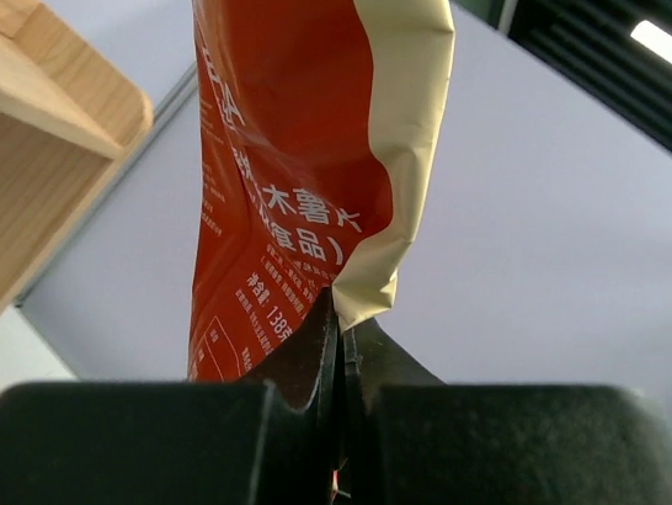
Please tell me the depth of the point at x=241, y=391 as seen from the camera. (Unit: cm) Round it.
3 cm

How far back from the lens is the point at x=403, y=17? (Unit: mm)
93 mm

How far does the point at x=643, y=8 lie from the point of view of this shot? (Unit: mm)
2096 mm

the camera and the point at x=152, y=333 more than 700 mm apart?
Yes

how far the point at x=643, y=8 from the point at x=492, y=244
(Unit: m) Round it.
2.05 m

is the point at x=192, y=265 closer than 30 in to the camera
No

